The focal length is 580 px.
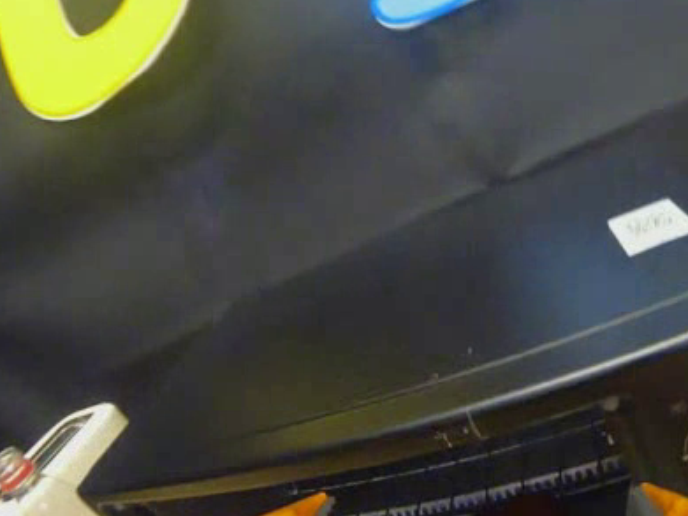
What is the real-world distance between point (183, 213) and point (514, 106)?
354 millimetres

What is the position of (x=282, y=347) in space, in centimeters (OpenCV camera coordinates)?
(-3.2, 5.1, 28.1)

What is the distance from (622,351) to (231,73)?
0.482 metres

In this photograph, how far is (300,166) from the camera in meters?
0.531

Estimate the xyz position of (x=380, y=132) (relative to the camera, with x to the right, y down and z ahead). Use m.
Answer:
(0.030, -0.128, 0.497)

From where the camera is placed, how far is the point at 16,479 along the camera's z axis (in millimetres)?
266

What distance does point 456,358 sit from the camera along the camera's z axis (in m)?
0.181

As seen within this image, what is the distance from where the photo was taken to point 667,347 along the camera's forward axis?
5.02 inches

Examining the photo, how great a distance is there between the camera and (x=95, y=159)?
0.585 meters

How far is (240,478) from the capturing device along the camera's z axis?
0.632 feet

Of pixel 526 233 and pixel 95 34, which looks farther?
pixel 95 34

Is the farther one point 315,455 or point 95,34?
point 95,34

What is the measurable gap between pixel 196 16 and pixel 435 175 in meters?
0.301

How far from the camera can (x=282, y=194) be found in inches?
21.54

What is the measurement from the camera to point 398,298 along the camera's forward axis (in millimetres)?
263

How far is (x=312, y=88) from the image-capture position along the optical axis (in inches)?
19.69

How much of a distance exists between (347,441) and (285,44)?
1.427 ft

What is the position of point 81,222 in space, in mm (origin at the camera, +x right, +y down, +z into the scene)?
(-312, -46, 613)

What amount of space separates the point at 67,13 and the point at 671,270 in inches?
25.73

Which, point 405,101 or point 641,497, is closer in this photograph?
point 641,497

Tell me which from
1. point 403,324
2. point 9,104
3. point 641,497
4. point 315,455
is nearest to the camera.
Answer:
point 641,497

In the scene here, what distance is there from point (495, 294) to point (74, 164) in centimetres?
55.2

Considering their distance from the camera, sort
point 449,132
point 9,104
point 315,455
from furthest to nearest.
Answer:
point 9,104, point 449,132, point 315,455
